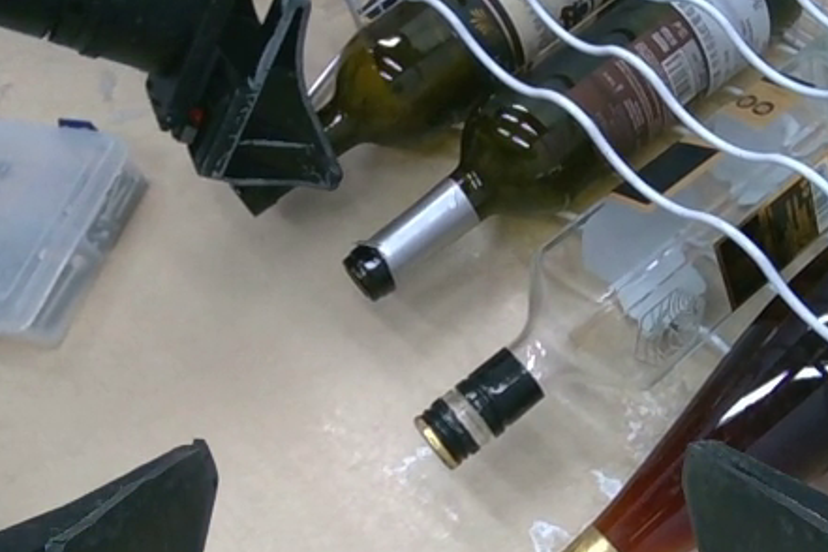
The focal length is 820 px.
Tell me if the black cap at (498, 391) is up or down from the wine bottle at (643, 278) in this photo.
a) up b) down
b) down

The wine bottle is the target. Which way does the black cap at (498, 391) have to move in the image to reach it, right or left?
a) right b) left
a) right

